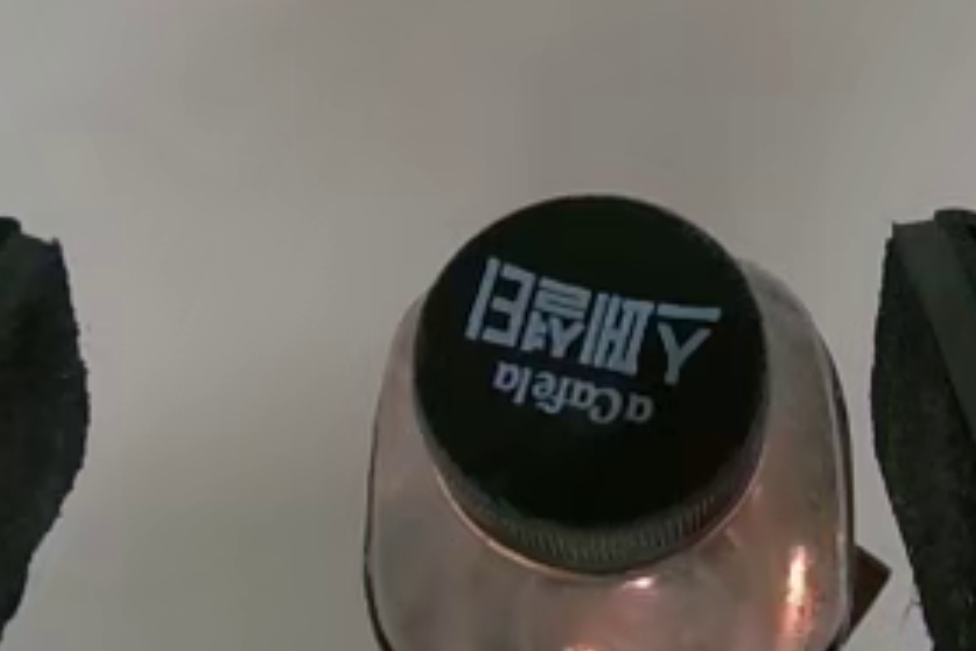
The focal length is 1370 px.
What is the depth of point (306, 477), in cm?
31.1
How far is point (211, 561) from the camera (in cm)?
30.3
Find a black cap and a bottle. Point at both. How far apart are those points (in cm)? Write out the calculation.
Black cap: pixel (589, 344), depth ≈ 14.7 cm
Bottle: pixel (613, 554), depth ≈ 14.5 cm
Difference across the image ≈ 2.2 cm
Depth difference = 14.7 − 14.5 = 0.2 cm
Distance = √(difference across the image² + depth difference²) = √(2.2² + 0.2²) = 2.2 cm
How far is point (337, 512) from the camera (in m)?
0.307
